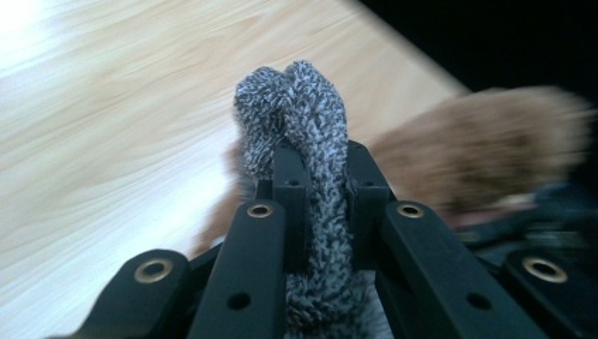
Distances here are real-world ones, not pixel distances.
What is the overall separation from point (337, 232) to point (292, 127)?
3.8 centimetres

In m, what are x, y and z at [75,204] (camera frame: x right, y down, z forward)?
(-0.146, 0.022, 0.198)

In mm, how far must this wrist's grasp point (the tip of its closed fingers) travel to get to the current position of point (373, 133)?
237

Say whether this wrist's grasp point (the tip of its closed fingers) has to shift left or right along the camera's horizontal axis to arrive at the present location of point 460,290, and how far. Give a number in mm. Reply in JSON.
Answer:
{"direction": "right", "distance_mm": 23}

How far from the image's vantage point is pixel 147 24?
29.0cm

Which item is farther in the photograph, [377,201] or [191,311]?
[377,201]

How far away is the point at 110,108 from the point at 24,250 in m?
0.113

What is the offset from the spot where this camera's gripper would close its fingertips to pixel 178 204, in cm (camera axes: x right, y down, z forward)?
(-9.2, 3.0, 11.4)

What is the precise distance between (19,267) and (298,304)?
7.20 inches

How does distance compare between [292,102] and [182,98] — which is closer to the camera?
[292,102]

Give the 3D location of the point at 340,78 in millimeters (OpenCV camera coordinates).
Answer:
(48, -106, 356)

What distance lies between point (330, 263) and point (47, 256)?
0.186 metres

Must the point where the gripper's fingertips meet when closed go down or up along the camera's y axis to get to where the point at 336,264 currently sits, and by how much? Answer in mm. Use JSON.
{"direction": "down", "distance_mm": 31}

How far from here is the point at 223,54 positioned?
30.7 centimetres

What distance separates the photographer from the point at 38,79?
228 millimetres

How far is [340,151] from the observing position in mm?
98

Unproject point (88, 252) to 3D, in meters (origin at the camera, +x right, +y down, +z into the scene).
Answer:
(-0.131, 0.051, 0.188)

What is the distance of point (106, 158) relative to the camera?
0.219 metres

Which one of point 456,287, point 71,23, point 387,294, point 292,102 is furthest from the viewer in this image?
point 71,23

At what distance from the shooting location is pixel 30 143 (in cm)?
20.5

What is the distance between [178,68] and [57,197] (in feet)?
0.476

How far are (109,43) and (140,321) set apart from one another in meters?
0.290

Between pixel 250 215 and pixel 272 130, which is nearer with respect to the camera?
pixel 250 215

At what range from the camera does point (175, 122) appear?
0.252m

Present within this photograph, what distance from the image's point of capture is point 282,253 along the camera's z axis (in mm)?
63

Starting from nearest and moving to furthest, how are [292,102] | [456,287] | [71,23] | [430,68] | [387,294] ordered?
1. [456,287]
2. [387,294]
3. [292,102]
4. [71,23]
5. [430,68]

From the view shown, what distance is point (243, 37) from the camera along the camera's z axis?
329 millimetres
